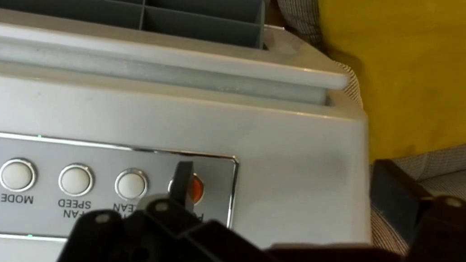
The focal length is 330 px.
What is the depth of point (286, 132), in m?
0.173
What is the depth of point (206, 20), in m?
0.224
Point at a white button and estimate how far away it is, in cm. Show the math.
Location: (18, 170)
Opposite edges: (17, 159), (17, 191)
Span in pixels = 191 − 159 = 32 px
Physical span ≈ 1.5 cm
Distance = focal length × physical span / span in pixels = 330 × 1.5 / 32 = 15.5 cm
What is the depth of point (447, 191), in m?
0.627
